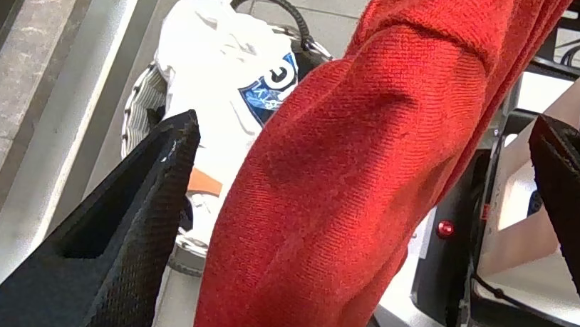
Q1. Point to a laundry basket.
A1. (x=142, y=96)

Q2. Distance of the spot at pixel (x=543, y=146) from the lens in centimeters?
A2. 11.7 centimeters

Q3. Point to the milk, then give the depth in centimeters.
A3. I can't spot any milk.

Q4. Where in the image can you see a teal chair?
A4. This photo doesn't show any teal chair.

